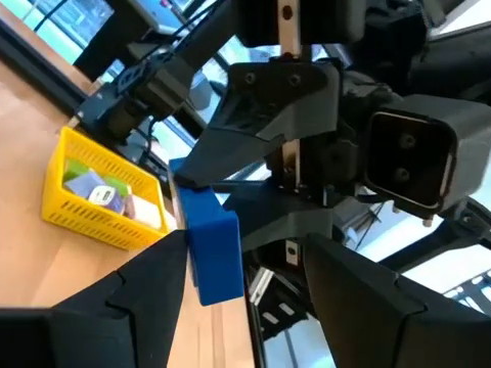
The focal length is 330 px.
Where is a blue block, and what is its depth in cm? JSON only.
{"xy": [212, 223], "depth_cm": 10.8}
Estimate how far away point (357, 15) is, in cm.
15.2
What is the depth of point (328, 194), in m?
0.190
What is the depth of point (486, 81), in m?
0.193
